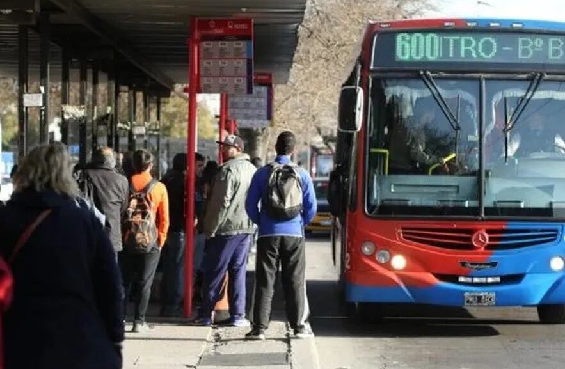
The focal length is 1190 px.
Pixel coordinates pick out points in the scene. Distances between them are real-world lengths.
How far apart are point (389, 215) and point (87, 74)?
10.8m

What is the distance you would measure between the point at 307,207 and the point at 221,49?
282cm

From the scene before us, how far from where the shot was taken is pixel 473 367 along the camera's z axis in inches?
415

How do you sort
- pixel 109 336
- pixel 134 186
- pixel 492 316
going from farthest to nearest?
1. pixel 492 316
2. pixel 134 186
3. pixel 109 336

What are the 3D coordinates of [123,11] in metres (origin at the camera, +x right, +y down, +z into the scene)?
(-1.99, -2.17, 14.94)

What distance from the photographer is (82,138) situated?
19.5 meters

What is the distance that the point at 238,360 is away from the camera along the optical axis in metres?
9.93

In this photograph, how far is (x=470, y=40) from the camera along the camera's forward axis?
12.4 m

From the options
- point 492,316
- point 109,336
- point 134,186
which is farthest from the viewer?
point 492,316

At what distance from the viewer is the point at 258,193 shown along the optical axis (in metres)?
11.0

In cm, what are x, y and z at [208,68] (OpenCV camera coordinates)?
(-82, -128, 1314)

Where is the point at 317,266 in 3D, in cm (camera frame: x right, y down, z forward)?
(68, 159, 2291)

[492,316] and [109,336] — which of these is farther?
[492,316]

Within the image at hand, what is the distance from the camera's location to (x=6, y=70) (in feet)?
84.0

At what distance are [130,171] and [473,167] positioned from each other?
347 centimetres

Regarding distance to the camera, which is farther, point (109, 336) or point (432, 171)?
point (432, 171)

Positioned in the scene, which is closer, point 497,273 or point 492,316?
point 497,273

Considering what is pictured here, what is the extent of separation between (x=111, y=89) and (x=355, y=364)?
1334 cm

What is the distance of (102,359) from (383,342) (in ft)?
24.2

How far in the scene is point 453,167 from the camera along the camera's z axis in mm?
12117

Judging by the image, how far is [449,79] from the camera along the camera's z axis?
40.0 feet

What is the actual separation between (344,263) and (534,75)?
282 centimetres

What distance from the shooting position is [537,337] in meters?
12.4
